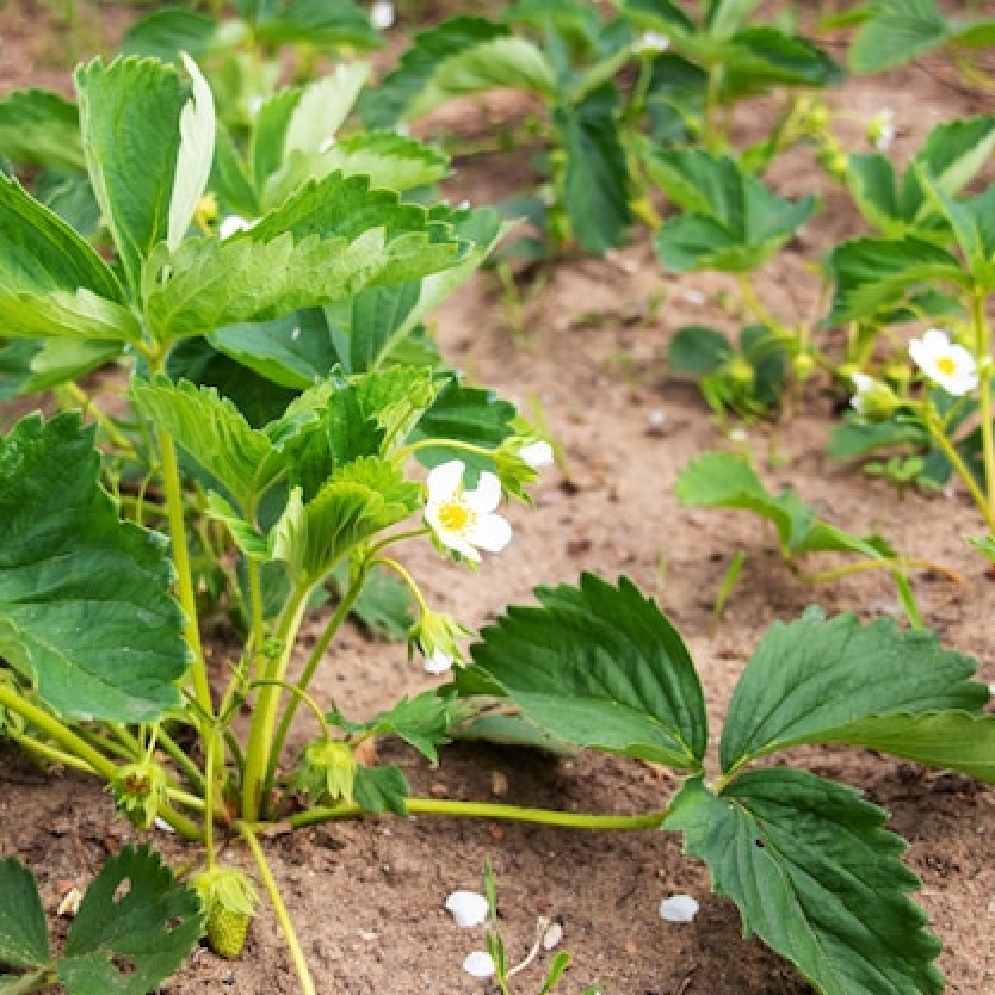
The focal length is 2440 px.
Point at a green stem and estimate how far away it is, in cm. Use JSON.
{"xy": [495, 812], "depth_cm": 58.1}
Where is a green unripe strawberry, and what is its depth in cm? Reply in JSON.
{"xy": [225, 907], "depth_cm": 53.5}
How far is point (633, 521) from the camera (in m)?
0.75
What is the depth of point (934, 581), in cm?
70.2
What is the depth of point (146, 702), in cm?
47.8
